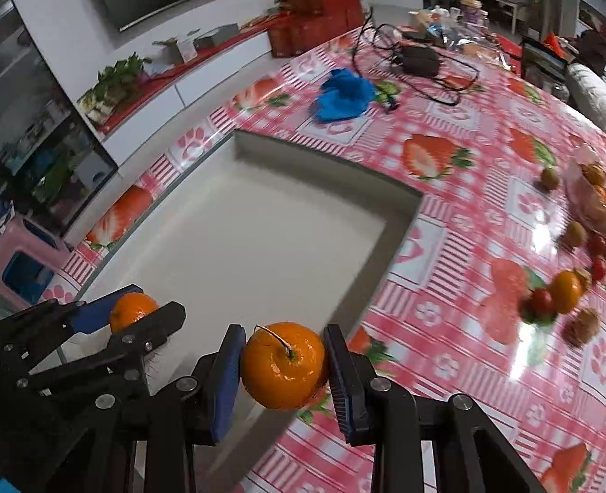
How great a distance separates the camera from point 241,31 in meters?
1.614

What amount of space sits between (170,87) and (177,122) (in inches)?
8.89

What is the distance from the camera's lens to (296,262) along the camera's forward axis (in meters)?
0.214

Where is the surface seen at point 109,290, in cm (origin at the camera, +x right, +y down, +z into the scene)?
(-18.5, 4.1, 21.6)

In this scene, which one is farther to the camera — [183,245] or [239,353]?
[183,245]

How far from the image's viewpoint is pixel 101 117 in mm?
1076

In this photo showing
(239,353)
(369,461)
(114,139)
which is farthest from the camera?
(114,139)

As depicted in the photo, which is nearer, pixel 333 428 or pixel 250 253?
pixel 333 428

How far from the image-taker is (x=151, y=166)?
0.259 meters

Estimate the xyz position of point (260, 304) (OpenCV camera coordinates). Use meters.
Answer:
(-0.031, 0.043, 0.198)

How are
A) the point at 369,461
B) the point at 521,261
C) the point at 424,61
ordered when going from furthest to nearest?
the point at 424,61 → the point at 521,261 → the point at 369,461

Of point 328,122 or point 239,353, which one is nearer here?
point 239,353

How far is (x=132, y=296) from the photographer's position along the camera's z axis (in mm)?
148

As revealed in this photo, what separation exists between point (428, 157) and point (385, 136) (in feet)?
0.179

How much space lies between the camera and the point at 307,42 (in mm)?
1681

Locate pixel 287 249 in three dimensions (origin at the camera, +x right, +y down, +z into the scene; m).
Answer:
(-0.013, 0.003, 0.221)

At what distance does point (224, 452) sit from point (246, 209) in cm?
20.4

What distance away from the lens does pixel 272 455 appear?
0.141 meters

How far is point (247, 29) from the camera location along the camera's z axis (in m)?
1.612

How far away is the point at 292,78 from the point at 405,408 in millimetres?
433

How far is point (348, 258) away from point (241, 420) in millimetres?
141

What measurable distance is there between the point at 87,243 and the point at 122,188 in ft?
3.999

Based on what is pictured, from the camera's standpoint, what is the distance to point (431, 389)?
15.2 centimetres
